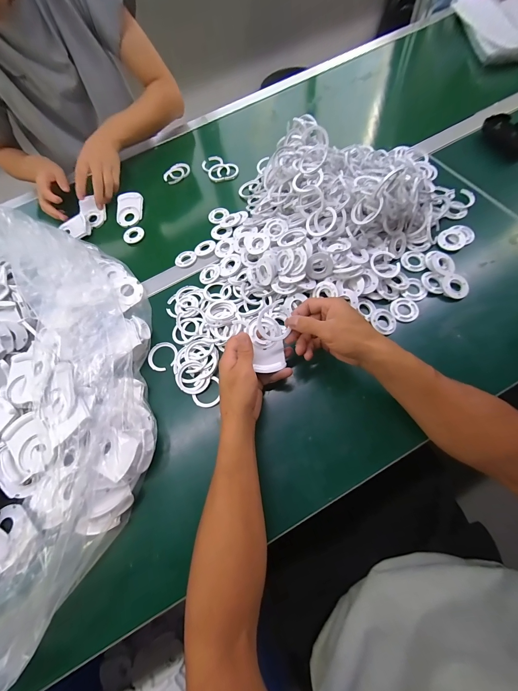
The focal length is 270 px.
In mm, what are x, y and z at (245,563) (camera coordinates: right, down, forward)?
(-15, 231, 283)

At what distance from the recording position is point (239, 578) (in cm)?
27.6

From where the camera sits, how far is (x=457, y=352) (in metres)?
0.404

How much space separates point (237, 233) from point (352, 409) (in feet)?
1.267

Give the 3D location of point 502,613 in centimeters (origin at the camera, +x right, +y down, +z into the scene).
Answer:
(21.9, 24.1, 24.0)

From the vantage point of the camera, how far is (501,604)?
0.246 m

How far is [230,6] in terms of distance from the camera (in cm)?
168.9

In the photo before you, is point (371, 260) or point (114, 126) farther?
point (114, 126)

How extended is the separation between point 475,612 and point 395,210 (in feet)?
1.643

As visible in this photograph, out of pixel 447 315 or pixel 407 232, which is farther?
pixel 407 232

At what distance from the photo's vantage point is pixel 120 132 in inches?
23.52

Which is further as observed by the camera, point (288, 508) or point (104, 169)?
point (104, 169)

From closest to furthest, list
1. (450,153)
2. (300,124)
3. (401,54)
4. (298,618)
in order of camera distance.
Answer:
(298,618) → (300,124) → (450,153) → (401,54)

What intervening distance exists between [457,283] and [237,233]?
0.402m

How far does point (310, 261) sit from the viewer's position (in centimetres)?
42.9

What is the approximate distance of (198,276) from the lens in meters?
0.513

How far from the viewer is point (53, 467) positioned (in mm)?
371

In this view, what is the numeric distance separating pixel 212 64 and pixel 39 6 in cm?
201.6

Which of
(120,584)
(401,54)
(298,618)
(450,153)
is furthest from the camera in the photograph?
(401,54)

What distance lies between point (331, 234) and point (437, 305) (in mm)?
212

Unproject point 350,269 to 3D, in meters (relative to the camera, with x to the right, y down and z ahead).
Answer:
(0.147, -0.122, 0.426)

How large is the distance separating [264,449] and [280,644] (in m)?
0.304

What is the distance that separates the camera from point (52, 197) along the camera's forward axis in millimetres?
583
